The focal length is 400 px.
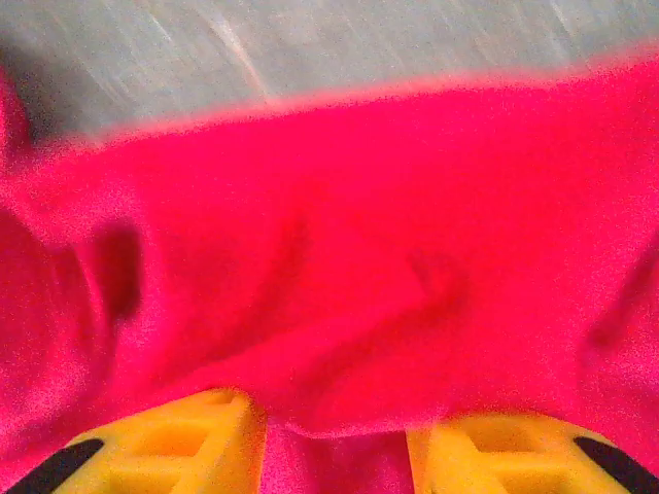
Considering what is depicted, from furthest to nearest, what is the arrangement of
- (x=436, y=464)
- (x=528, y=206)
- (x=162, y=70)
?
(x=162, y=70)
(x=528, y=206)
(x=436, y=464)

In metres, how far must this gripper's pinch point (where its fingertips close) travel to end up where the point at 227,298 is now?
0.037

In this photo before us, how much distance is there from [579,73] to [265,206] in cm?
8.0

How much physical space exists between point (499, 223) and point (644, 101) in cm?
4.0

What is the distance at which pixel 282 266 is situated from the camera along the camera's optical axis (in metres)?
0.103

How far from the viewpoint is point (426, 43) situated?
97mm

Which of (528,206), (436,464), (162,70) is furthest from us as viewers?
(162,70)

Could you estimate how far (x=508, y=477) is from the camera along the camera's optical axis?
5.8 cm

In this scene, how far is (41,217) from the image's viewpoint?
0.112 m

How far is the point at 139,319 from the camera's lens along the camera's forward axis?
11.0 centimetres

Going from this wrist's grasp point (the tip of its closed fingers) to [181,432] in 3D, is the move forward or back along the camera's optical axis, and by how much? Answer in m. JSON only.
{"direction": "back", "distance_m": 0.021}

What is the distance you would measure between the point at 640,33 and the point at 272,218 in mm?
94

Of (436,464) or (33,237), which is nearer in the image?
(436,464)

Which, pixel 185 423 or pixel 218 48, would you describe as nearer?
pixel 185 423

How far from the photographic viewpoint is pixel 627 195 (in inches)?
3.41

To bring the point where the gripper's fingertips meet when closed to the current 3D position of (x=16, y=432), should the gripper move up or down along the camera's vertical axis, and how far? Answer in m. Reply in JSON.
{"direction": "down", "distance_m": 0.021}

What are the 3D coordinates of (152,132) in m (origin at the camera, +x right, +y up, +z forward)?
(-0.051, 0.031, 0.113)

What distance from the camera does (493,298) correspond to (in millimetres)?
89

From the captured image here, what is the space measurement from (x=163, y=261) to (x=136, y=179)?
2.4 centimetres

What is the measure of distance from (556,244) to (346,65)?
66mm

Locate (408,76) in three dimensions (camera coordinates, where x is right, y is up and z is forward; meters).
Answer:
(0.018, 0.041, 0.099)

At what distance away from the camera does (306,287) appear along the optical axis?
10.2cm

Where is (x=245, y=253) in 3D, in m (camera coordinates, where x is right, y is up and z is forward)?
(-0.023, -0.003, 0.104)

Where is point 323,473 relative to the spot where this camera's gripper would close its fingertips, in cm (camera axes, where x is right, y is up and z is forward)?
(-0.3, -2.6, 1.2)

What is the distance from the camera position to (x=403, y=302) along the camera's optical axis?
9.4 cm

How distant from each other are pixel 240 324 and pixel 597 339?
86 mm

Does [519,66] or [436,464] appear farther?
[519,66]
